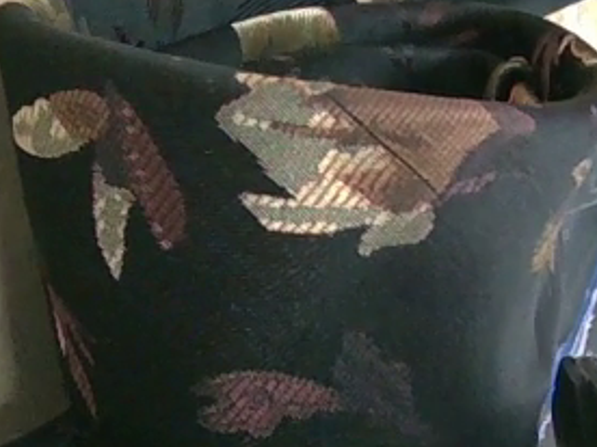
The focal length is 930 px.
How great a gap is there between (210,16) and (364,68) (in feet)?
0.087

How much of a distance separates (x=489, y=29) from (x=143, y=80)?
82 millimetres

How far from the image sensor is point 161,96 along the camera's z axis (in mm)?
94

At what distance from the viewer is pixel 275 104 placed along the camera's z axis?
93 millimetres

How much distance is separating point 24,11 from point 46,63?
0.50 inches

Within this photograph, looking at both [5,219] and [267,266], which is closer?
[267,266]

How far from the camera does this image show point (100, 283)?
102 millimetres

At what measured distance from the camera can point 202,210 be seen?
9.6cm

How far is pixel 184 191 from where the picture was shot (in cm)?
9.6

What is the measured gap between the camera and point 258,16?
5.90 inches

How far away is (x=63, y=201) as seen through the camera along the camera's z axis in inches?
3.96

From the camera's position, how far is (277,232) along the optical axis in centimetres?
9.5

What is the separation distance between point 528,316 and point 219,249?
38 mm

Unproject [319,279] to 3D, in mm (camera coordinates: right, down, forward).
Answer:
(2, 6, 97)

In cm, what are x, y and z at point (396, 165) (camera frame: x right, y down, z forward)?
(1.0, -0.6, 9.5)

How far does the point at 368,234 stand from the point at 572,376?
0.196ft

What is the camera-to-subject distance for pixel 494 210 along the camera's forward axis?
10.0 cm

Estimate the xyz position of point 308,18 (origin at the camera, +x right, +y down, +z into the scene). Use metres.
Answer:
(0.002, -0.033, 0.150)

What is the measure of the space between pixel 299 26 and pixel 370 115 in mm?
59
